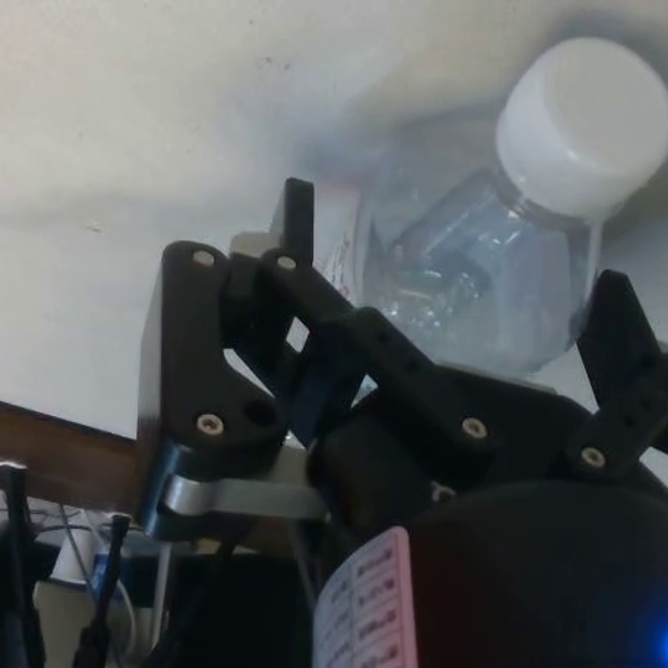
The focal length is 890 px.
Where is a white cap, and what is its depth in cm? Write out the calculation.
Pixel: (585, 132)
Opposite edges: (528, 71), (641, 185)
Size in pixels = √((641 − 528)² + (185 − 71)²) = 161 px
Actual size ≈ 3.2 cm
Depth = focal length × actual size ÷ size in pixels = 890 × 3.2 ÷ 161 = 17.7 cm
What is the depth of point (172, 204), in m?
0.30
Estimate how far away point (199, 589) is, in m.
1.10
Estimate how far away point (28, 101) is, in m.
0.25
